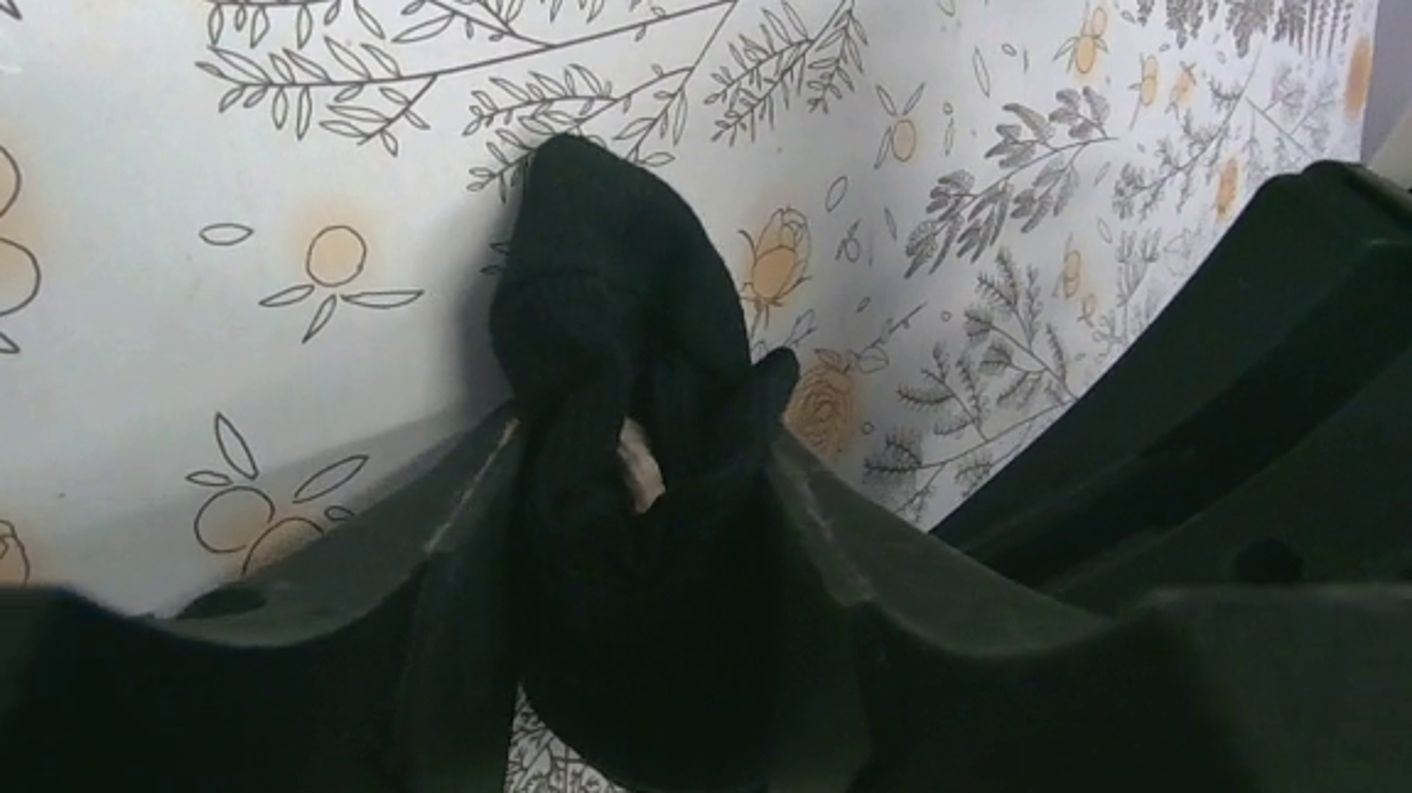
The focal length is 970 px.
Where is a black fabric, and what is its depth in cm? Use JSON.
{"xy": [647, 629], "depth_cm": 13.1}
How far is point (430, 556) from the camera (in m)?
0.087
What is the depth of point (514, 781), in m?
0.164
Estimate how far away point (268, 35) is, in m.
0.117
